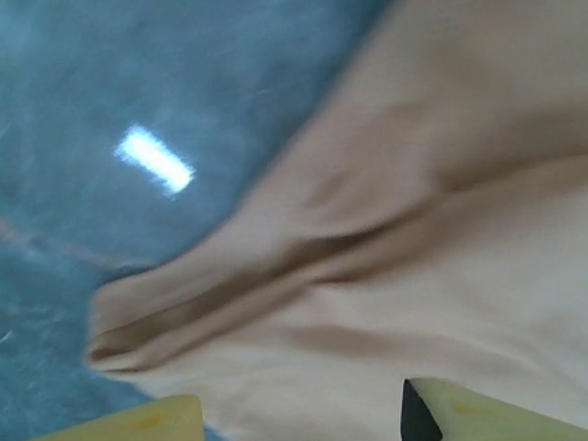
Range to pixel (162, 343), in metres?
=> Maybe 0.165 metres.
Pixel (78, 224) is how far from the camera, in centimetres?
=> 15.5 centimetres or so.
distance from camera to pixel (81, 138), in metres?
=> Roughly 0.144 metres from the viewpoint.
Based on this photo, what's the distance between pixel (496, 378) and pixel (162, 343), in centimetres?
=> Best guess: 10.3 centimetres.
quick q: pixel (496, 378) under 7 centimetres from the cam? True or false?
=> False.
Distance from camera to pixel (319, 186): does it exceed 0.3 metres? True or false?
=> False.
